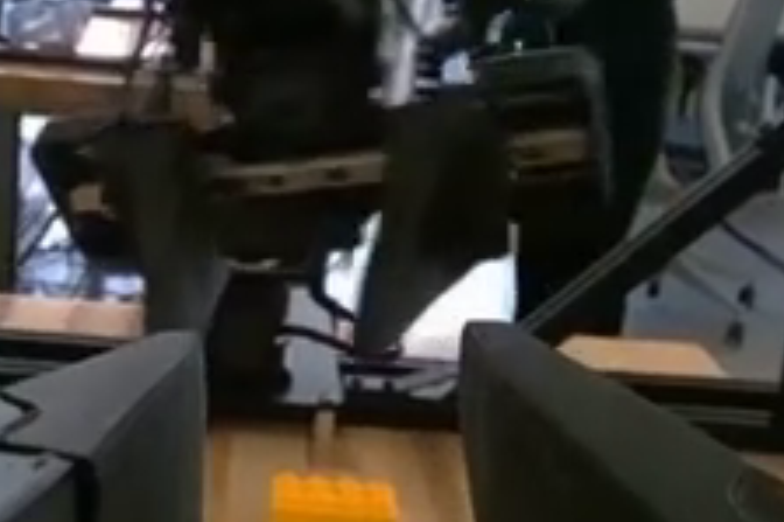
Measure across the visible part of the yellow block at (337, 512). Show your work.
Actual size ≈ 6.5 cm
Edges: (270, 505), (395, 518)
Size in the image = √((395 - 270)² + (518 - 505)²) = 126 px
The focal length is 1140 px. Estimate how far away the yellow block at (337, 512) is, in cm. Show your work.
Depth = focal length × actual size / size in the image = 1140 × 6.5 / 126 = 58.8 cm
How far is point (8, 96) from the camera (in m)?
1.871
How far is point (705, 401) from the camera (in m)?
0.738
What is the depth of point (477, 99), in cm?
33.2
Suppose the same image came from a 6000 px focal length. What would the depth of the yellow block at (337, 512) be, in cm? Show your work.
Depth = focal length × actual size / size in the image = 6000 × 6.5 / 126 = 309.5 cm
